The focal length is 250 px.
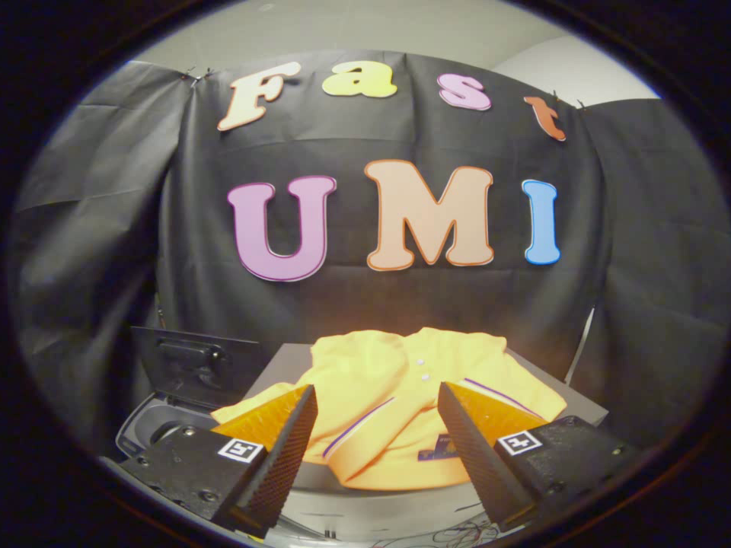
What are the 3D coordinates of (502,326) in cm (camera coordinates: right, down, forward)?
(39.6, 17.1, 63.3)

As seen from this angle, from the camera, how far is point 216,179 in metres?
0.548

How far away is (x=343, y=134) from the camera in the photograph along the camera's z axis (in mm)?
560

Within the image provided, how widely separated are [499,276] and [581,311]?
42.5 cm

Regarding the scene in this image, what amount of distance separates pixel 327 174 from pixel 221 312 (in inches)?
20.24

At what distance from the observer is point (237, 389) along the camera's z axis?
0.394 meters

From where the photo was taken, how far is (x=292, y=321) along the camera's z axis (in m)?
0.633

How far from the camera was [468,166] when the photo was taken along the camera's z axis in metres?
0.578

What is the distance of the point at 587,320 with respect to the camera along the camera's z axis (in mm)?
646

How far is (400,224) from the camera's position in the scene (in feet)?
1.949

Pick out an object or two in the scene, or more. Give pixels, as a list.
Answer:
- washing machine (152,430)
- pale ceiling (343,30)
- yellow shirt (388,396)
- grey counter (373,502)
- black cloth wall (115,250)

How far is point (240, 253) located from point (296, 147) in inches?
13.63

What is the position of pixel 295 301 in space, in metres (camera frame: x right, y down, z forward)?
(-0.181, 0.081, 0.624)

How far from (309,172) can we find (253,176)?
0.150 meters

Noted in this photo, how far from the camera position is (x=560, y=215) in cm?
58.7
